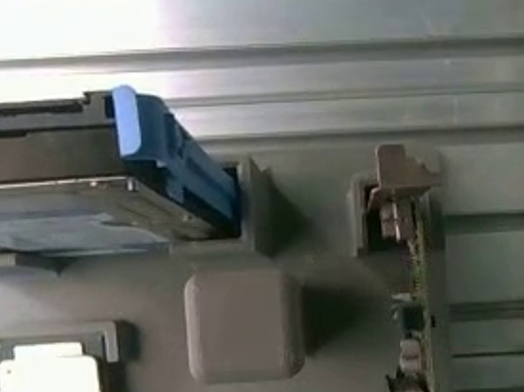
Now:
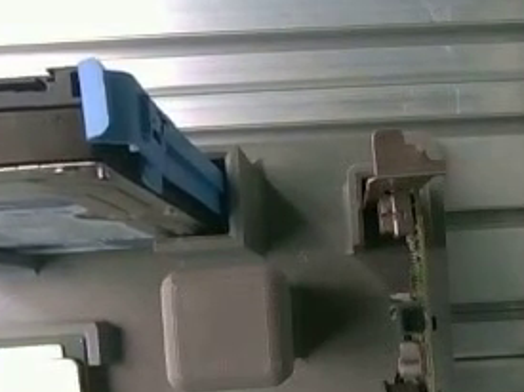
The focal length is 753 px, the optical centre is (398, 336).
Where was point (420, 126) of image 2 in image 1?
[419, 135]
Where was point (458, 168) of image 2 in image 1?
[456, 175]
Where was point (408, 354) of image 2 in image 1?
[409, 351]
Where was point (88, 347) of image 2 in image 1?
[107, 344]
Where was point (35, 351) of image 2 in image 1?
[56, 348]
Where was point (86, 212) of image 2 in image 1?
[111, 219]
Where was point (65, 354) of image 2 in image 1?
[85, 351]
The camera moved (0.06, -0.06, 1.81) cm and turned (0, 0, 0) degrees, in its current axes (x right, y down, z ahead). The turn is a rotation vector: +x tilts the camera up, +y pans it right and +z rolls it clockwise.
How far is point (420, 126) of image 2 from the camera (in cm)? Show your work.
In image 1: (419, 135)
Lens distortion: small
With the camera's turn undone = (419, 135) rotated by (0, 0, 0) degrees = (419, 135)
Disparity in y = 135 - 126 = 9 px, too small to triangulate
Depth ≈ 32.1 cm
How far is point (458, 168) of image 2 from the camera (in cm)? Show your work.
In image 1: (456, 175)
Lens distortion: small
With the camera's turn undone = (456, 175) rotated by (0, 0, 0) degrees = (456, 175)
Disparity in y = 175 - 168 = 7 px, too small to triangulate
Depth ≈ 32.2 cm
